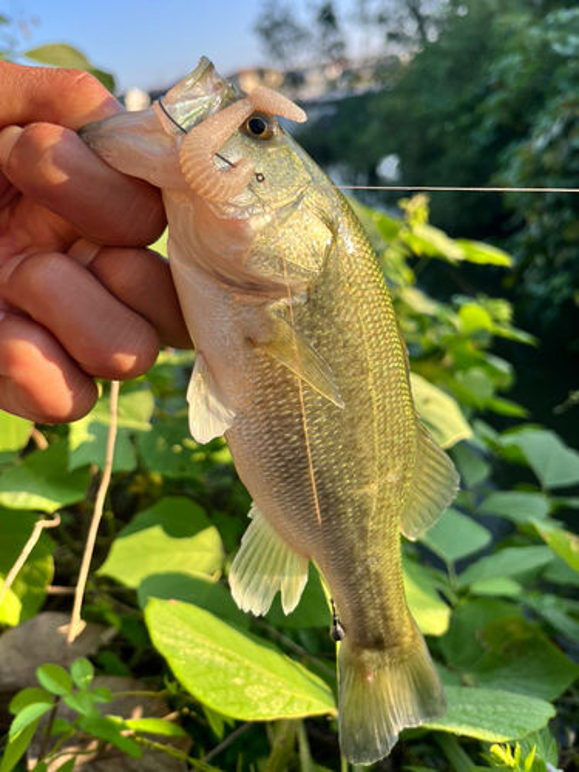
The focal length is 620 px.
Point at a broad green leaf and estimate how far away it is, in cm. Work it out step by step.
Pixel: (233, 666)
Endpoints: (145, 618), (334, 712)
Size in the image = √((334 − 145)² + (712 − 618)²) = 211 px
Physical size ≈ 6.8 cm
Distance from the camera = focal length × physical size ÷ size in the image = 620 × 6.8 ÷ 211 = 20.0 cm
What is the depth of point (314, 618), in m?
0.266
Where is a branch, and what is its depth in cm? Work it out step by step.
Pixel: (94, 518)
Endpoints: (70, 641), (119, 385)
Size in the image = √((119 − 70)² + (641 − 385)²) = 261 px
Physical size ≈ 9.5 cm
Distance from the camera = focal length × physical size ÷ size in the image = 620 × 9.5 ÷ 261 = 22.6 cm
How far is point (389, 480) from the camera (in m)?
0.216
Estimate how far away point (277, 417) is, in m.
0.204
